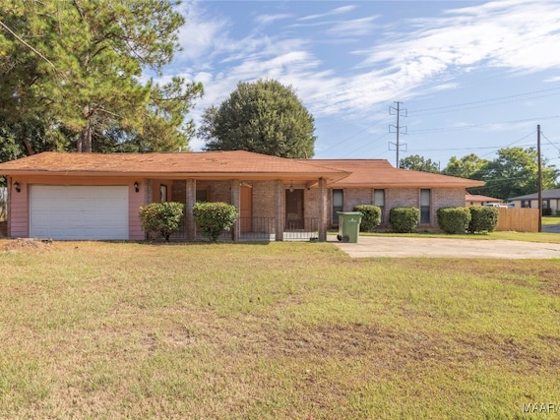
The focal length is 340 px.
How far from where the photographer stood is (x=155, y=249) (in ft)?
33.3

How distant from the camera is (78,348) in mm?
3437

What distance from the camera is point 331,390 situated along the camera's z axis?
9.21ft

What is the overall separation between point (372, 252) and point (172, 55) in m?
14.1

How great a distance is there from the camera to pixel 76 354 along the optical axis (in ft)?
10.9

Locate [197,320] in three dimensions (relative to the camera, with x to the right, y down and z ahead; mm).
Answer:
(-1053, 1400, 4300)

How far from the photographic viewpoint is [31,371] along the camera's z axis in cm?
297

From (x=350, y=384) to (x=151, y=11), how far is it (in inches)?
722

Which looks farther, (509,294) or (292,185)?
(292,185)

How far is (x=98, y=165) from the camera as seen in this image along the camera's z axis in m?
12.6

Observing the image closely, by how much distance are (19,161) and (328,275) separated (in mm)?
13060

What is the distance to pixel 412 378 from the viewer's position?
9.92 ft

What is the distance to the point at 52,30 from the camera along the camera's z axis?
9.48 metres

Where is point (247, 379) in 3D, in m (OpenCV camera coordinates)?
(-0.28, 1.46, 2.94)

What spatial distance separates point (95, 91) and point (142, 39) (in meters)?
6.80

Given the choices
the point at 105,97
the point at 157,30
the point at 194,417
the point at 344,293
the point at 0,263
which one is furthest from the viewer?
the point at 157,30

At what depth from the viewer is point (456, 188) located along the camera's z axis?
62.5 ft

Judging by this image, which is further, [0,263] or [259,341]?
[0,263]

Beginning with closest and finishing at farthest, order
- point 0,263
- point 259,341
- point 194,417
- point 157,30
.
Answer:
1. point 194,417
2. point 259,341
3. point 0,263
4. point 157,30

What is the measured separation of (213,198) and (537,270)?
476 inches

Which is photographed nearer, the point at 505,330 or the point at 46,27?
the point at 505,330

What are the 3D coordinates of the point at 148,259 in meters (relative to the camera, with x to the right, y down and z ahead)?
(-3.28, 1.22, 8.36)

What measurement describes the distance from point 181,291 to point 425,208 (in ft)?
55.2
